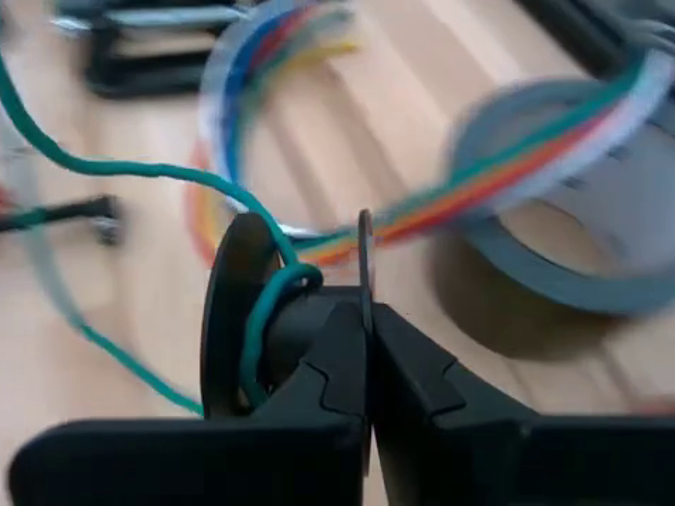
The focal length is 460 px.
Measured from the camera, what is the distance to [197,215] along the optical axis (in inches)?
10.26

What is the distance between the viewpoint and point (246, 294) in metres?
0.125

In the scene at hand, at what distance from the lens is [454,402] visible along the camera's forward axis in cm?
6.2

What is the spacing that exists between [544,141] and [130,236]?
221 mm

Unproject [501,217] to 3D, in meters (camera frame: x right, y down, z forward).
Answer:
(0.060, -0.013, 0.171)

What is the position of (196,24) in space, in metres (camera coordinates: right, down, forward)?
(-0.105, -0.170, 0.330)

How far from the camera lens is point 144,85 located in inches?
12.00

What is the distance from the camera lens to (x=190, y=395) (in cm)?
21.8

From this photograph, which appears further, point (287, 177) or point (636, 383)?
point (287, 177)

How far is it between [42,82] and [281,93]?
18.6 cm

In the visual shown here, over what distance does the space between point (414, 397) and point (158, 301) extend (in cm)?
20.6

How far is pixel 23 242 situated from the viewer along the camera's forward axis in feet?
0.867

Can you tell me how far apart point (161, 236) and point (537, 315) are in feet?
0.658

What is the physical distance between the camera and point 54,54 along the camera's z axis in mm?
340

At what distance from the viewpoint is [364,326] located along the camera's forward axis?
0.090m

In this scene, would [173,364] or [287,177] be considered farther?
[287,177]

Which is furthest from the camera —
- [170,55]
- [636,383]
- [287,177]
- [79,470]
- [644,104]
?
[170,55]

